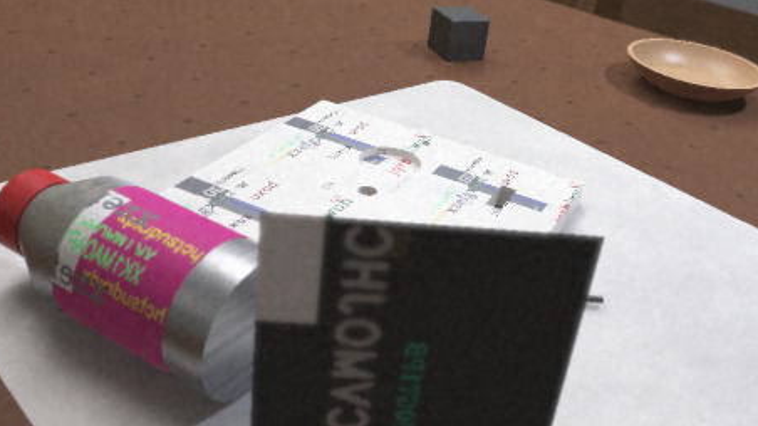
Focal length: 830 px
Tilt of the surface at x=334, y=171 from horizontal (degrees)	0
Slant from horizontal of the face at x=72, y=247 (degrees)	54
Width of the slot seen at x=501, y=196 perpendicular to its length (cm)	0.7
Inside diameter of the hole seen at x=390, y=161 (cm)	3.0
